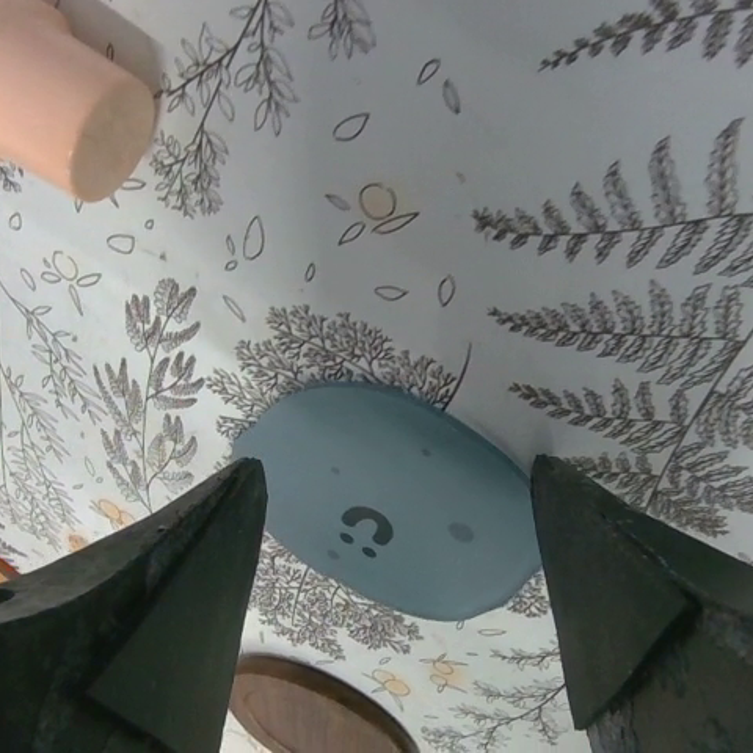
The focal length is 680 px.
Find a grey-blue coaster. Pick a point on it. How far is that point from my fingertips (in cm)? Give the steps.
Where the fingertips would meet: pixel (398, 468), depth ≈ 14.9 cm
Grey-blue coaster: pixel (397, 509), depth ≈ 17.6 cm
Ahead = object depth - fingertip depth = 17.6 - 14.9 = 2.7 cm
Right of the fingertips ≈ 0.0 cm
Down from the fingertips ≈ 1.4 cm
Straight-line distance = sqrt(ahead^2 + right^2 + down^2) = sqrt(2.7^2 + 0.0^2 + 1.4^2) = 3.0 cm
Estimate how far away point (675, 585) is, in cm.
7.5
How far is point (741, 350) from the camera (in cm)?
11.6
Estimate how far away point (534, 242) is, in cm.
12.0
